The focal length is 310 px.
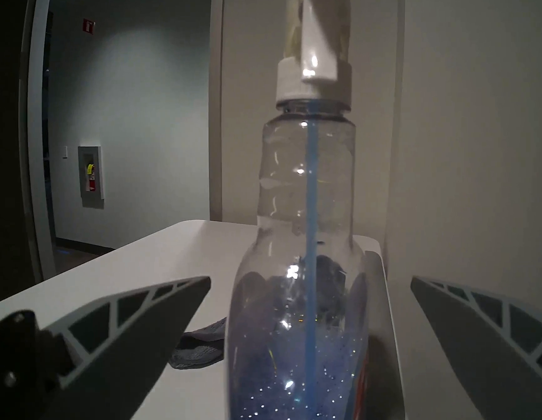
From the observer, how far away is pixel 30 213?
1.200 meters

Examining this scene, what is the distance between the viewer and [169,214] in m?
2.841

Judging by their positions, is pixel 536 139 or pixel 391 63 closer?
pixel 536 139

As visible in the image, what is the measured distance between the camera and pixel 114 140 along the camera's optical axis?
291.2cm

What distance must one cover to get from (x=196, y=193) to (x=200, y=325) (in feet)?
7.972

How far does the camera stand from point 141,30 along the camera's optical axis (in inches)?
100.27

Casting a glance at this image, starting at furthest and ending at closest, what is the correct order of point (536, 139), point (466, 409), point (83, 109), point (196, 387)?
point (83, 109) > point (466, 409) > point (536, 139) > point (196, 387)

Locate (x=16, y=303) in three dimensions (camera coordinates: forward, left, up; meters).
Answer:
(0.351, 0.321, -0.118)

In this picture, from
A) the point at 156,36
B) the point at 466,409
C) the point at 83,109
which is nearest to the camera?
the point at 466,409

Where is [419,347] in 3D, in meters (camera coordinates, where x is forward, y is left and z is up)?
(0.463, -0.239, -0.229)

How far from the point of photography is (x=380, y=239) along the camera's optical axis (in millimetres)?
725

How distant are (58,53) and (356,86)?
145.27 inches

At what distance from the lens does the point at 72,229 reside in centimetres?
343.5

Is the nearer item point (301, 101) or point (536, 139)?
point (301, 101)

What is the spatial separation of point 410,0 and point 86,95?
339.9cm

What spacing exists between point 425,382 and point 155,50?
2.942 metres

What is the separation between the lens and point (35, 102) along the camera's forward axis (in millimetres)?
1177

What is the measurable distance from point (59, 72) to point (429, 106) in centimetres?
388.6

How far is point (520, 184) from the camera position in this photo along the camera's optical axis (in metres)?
0.370

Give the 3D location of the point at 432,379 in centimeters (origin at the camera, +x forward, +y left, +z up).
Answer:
(46.5, -26.7, -29.1)

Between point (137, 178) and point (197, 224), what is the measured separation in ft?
7.944

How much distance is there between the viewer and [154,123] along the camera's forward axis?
105.85 inches

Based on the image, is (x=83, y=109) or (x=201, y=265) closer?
(x=201, y=265)
